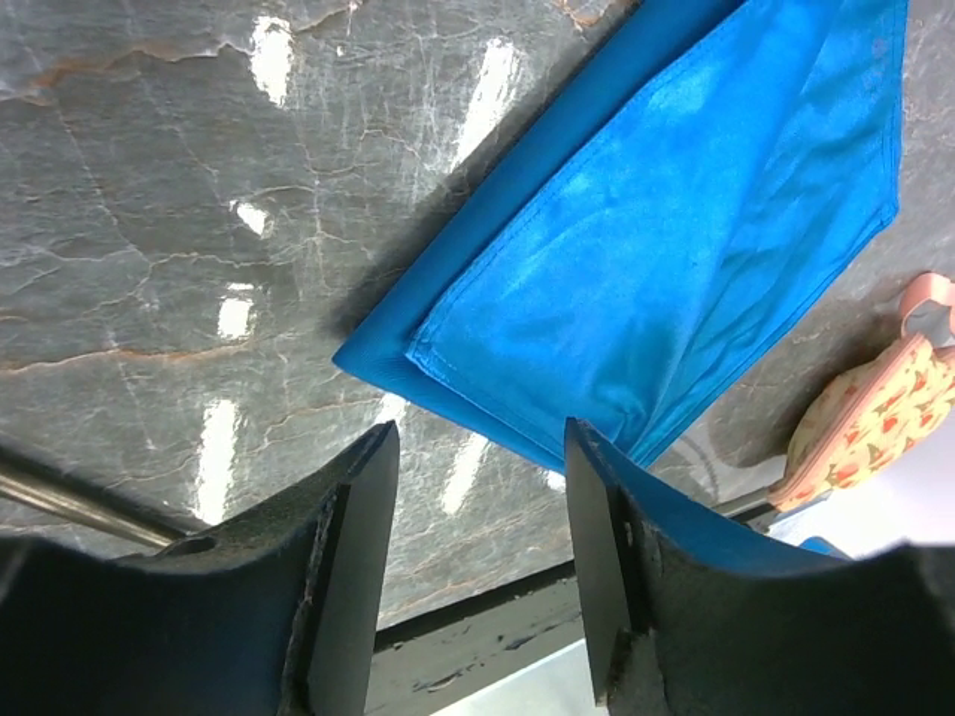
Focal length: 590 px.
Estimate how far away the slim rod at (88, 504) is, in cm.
16.6
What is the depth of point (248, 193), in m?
0.14
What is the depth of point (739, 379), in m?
0.37
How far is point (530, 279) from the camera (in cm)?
20.3
